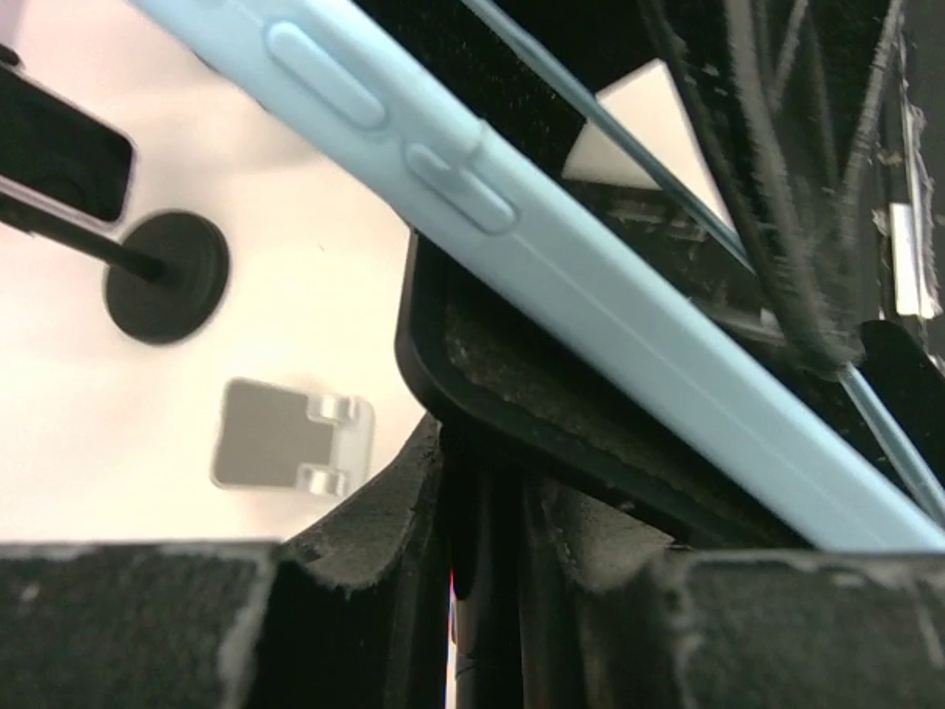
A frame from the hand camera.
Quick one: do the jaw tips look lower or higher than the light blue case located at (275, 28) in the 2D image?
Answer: lower
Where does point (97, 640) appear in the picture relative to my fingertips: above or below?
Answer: below
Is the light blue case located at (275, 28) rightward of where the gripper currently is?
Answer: no
